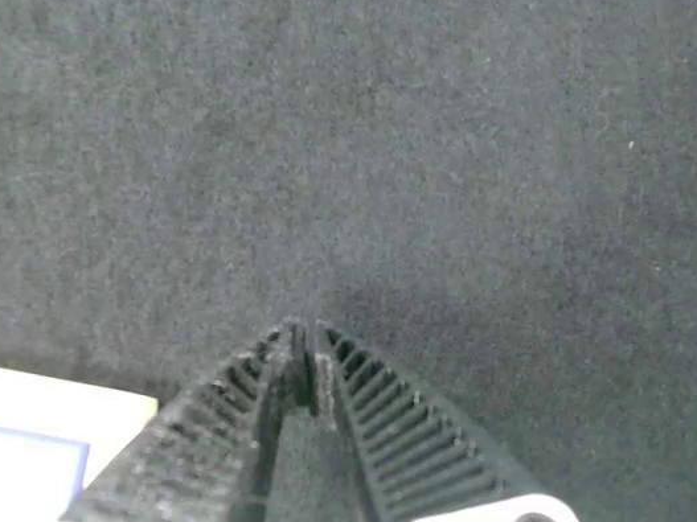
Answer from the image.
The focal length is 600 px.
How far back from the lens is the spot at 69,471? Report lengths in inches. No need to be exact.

The depth of the spot at 69,471 is 5 inches.

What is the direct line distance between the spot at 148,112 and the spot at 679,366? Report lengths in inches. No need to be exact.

The direct distance between the spot at 148,112 and the spot at 679,366 works out to 6 inches.

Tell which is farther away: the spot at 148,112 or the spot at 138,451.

Depth comparison of the spot at 148,112 and the spot at 138,451: the farther is the spot at 148,112.

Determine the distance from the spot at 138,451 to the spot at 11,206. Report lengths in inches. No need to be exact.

Taking depth into account, the spot at 138,451 and the spot at 11,206 are 3 inches apart.

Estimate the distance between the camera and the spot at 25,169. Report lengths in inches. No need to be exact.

The spot at 25,169 appears at a camera distance of 6 inches.

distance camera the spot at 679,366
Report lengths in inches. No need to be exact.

The camera is separated from the spot at 679,366 by 6 inches.

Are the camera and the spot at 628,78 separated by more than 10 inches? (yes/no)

No.

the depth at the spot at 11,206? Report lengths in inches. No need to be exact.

From the viewpoint of this photo, the spot at 11,206 is 6 inches away.

